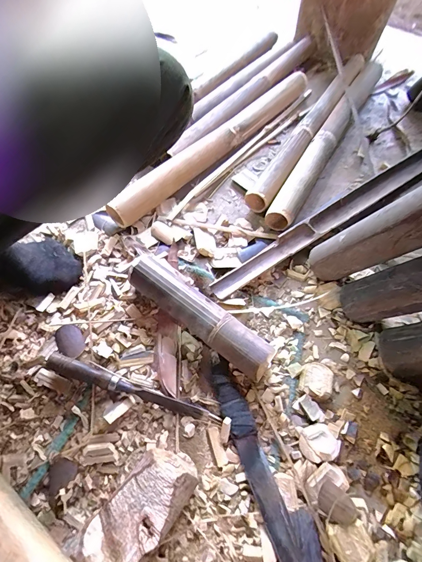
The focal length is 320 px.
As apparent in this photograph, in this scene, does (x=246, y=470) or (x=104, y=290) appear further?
(x=104, y=290)

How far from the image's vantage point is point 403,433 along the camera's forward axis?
44.7 centimetres

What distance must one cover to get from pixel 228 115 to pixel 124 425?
0.677 meters

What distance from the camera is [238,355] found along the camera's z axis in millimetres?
456

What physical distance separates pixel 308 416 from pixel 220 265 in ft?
0.933

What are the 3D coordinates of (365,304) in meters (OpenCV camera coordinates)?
(0.232, 0.036, 0.485)

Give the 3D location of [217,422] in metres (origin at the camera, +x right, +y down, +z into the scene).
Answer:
(0.009, 0.199, 0.452)

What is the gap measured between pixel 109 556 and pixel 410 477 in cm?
37.7

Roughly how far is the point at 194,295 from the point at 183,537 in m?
0.307

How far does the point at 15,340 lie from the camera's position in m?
0.509

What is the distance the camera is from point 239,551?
0.378m

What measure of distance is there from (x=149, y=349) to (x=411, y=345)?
376 millimetres

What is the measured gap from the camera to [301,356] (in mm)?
503

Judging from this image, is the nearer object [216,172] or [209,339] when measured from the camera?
[209,339]

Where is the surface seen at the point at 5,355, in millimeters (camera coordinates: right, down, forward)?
(-317, 115, 497)

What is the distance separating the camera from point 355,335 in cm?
51.7

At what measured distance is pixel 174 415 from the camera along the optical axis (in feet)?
1.508

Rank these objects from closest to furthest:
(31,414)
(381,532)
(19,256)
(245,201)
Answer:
(381,532) → (31,414) → (19,256) → (245,201)

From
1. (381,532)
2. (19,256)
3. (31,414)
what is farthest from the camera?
(19,256)

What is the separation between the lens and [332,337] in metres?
0.523

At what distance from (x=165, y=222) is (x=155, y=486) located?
1.431 feet

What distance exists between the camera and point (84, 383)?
47.5 centimetres

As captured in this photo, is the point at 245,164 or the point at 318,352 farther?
the point at 245,164
